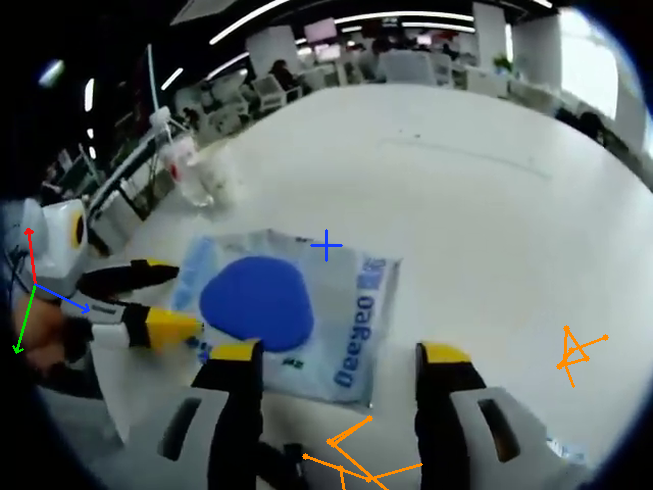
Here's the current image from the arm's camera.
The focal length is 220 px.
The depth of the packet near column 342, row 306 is 13.7cm.
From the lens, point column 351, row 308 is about 13.3cm away.
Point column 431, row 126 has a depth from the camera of 32.7cm.
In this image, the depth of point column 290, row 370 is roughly 12.2cm.
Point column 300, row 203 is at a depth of 24.0cm.
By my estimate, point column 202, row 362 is 13.9cm from the camera.
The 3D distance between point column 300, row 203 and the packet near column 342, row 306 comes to 14.3cm.
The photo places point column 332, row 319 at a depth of 13.6cm.
